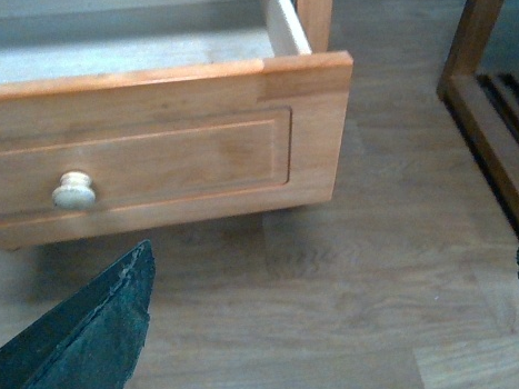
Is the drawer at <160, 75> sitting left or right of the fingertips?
Left
